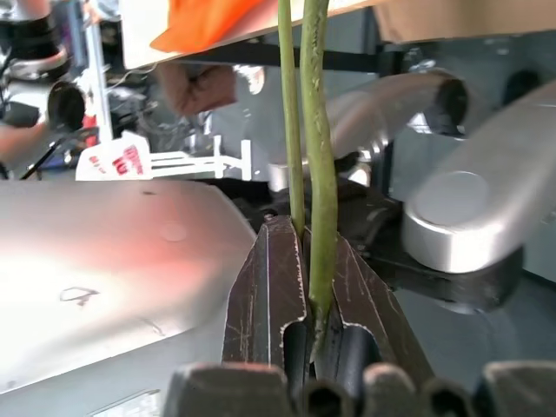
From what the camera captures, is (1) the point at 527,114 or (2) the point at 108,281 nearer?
(2) the point at 108,281

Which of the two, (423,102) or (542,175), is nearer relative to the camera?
(542,175)

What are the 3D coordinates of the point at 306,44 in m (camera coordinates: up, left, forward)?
(0.030, -0.006, 0.063)

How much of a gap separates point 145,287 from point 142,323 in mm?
22

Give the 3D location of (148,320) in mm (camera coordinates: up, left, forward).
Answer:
(-71, 78, 211)

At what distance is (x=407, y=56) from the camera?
0.96 m

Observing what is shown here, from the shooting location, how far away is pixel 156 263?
0.749 ft

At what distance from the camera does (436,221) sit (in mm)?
258

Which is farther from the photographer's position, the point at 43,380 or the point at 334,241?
the point at 43,380

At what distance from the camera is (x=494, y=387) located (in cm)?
4.2

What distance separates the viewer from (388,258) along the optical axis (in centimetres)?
29.1

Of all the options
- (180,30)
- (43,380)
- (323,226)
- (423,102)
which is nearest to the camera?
(323,226)

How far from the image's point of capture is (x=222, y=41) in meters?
0.31

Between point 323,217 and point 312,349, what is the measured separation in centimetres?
2.5

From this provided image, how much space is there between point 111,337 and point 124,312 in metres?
0.01

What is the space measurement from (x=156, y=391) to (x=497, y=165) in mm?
293

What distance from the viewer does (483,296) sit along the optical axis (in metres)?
0.27

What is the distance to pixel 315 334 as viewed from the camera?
6.5cm

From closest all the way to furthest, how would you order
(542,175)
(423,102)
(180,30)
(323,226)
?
(323,226) → (542,175) → (180,30) → (423,102)

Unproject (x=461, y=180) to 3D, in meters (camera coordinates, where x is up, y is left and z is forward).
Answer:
(0.021, -0.149, 0.269)

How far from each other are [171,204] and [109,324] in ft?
0.36

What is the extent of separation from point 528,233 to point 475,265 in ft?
0.15

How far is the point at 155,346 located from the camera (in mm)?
213
